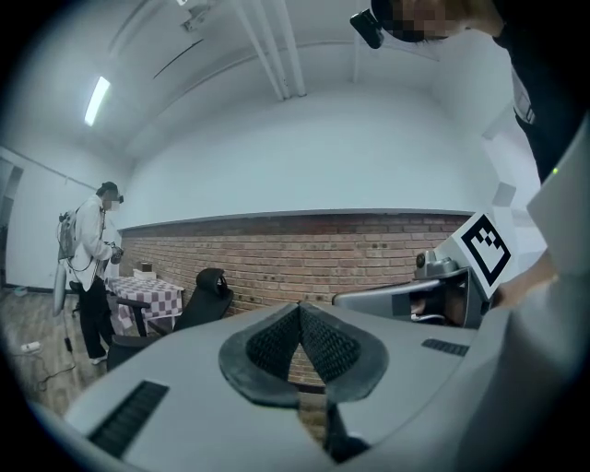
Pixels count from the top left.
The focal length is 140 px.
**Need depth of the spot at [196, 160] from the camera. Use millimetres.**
The depth is 1250 mm.

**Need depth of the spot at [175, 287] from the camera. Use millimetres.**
It's 1106 mm away.

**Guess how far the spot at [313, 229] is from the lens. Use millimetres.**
Its depth is about 1001 mm.

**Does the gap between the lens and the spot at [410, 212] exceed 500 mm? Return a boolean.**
True

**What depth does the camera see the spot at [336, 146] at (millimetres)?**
Approximately 937 mm.

